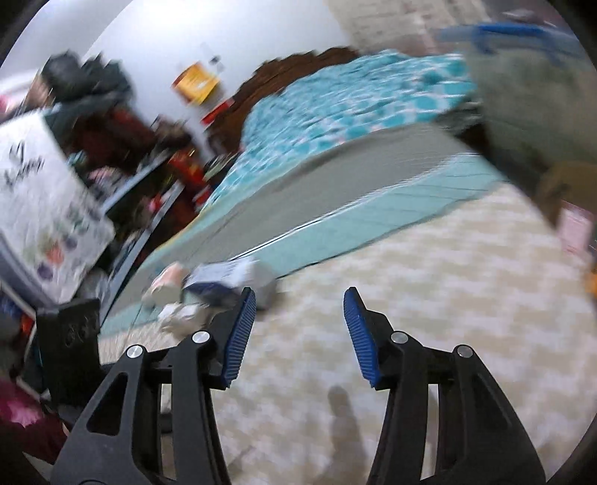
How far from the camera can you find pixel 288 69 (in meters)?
1.887

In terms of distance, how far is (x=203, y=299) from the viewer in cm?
27.0

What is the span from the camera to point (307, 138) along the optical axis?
0.657 m

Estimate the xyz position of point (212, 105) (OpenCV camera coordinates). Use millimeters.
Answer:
(-924, -1466, 2079)

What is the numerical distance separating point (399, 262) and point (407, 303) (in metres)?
0.045

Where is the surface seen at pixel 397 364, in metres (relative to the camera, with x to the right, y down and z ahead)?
(0.034, 0.042, 0.064)

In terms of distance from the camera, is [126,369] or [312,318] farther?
[312,318]

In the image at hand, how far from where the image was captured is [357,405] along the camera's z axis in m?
0.125

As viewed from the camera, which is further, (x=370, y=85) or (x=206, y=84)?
(x=206, y=84)

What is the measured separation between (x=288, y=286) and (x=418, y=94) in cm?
62.4

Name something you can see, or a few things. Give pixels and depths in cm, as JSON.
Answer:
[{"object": "blue-and-white carton", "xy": [224, 278], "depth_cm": 23.7}]

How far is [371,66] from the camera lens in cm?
125.8

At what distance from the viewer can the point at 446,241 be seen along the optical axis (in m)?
0.179

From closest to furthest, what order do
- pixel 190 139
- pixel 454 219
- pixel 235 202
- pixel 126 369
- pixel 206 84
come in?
pixel 126 369 < pixel 454 219 < pixel 235 202 < pixel 206 84 < pixel 190 139

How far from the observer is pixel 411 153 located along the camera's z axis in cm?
32.0

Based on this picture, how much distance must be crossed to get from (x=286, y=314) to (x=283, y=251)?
107 mm

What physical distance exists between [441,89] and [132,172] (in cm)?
219.5

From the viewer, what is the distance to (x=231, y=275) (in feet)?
0.780
